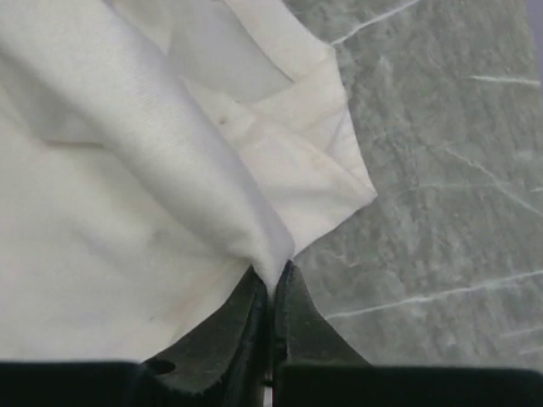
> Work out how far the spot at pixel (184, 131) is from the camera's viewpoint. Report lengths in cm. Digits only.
13.2
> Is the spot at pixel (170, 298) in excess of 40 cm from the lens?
no
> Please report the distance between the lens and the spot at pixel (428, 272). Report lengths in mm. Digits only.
334
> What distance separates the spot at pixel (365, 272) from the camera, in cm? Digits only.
31.7
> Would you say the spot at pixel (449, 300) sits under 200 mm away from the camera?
no
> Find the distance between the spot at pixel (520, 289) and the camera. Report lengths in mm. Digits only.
365
